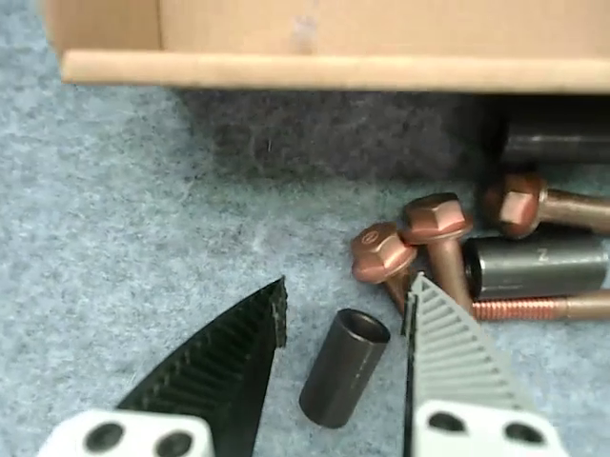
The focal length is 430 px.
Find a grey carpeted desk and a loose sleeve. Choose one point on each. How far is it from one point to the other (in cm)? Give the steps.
Grey carpeted desk: at (143, 209), depth ~ 13.0 cm
Loose sleeve: at (345, 366), depth ~ 12.8 cm
Difference in the image plane ~ 7.6 cm
Depth difference = 13.0 - 12.8 = 0.2 cm
Straight-line distance = sqrt(difference in the image plane**2 + depth difference**2) = sqrt(7.6**2 + 0.2**2) = 7.6 cm
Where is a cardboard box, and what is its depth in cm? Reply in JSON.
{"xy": [286, 69], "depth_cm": 6.7}
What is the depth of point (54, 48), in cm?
6.7
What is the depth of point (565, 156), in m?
0.11
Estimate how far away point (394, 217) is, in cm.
12.9
